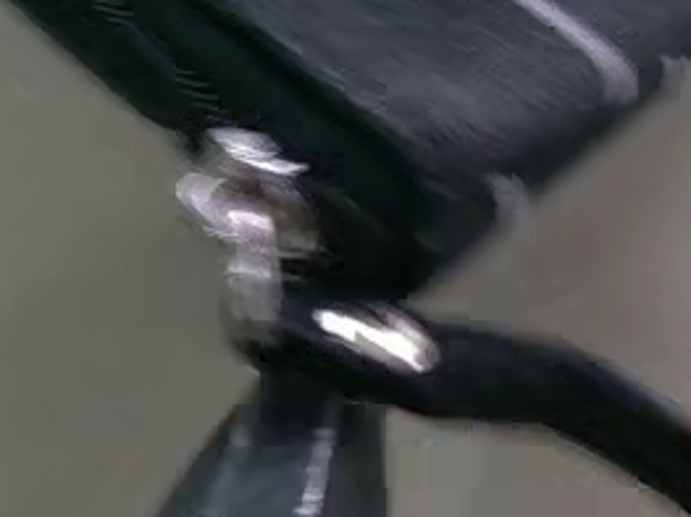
Input: Report the depth value at the point at (x=227, y=174).
Output: 8.3 cm
Input: Give me the depth of the point at (x=563, y=169).
Output: 9.1 cm
Input: Please report the distance between the lens and the point at (x=166, y=48).
Output: 8.9 cm
Input: If I'm looking through this camera, how far away is the point at (x=405, y=345)?
Output: 7.6 cm
Input: Tell me how far into the scene the point at (x=637, y=43) sits, measured from the camera.
Output: 10.3 cm
Input: Camera-to-point at (x=285, y=30) range?
Output: 8.6 cm
Input: what's the real distance the point at (x=563, y=169) to the point at (x=166, y=48)
Output: 3.5 cm
